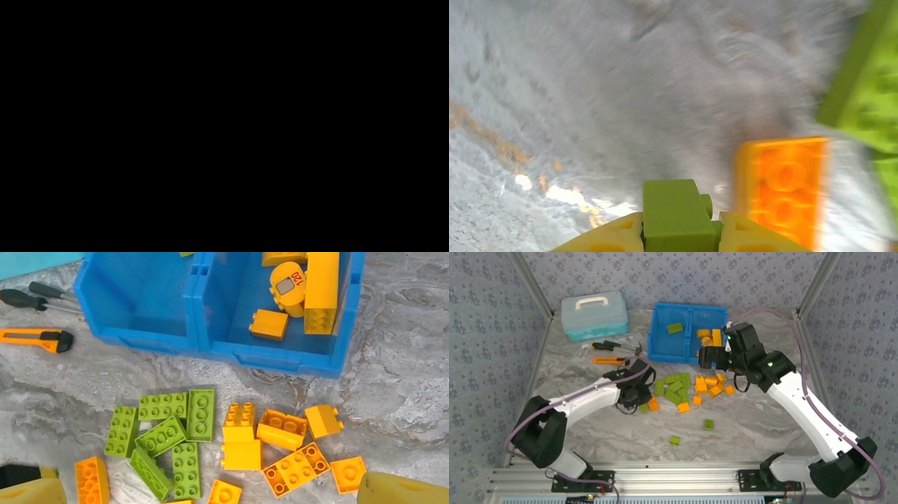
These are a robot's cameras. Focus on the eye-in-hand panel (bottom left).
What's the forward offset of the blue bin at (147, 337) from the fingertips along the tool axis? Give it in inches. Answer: About 11.1 inches, forward only.
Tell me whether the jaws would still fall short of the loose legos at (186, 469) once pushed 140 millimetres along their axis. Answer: Yes
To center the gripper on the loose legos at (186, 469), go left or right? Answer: Left.
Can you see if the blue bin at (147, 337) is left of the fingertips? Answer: Yes
